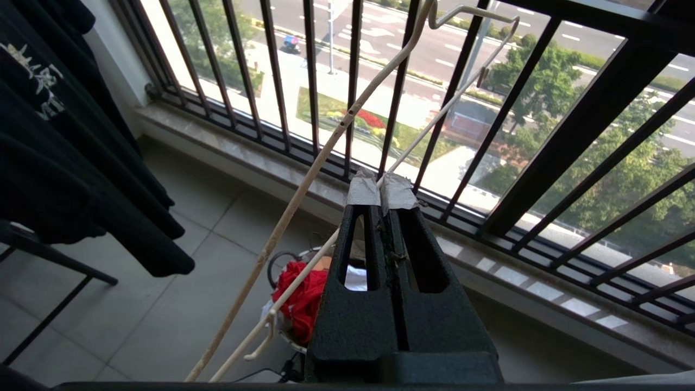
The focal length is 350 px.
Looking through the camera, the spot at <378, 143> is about 113cm away.
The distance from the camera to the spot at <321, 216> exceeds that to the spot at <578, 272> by 33cm.
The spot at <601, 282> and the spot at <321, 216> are 98cm apart.
